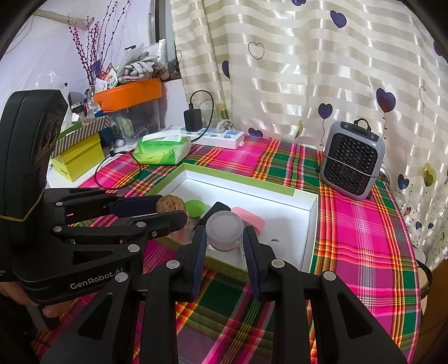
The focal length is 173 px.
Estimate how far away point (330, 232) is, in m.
0.215
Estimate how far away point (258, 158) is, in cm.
40.1
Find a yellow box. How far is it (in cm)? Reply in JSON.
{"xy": [77, 159], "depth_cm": 36.4}
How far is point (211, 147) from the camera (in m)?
0.456
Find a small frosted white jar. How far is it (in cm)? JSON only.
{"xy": [224, 231], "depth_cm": 11.8}
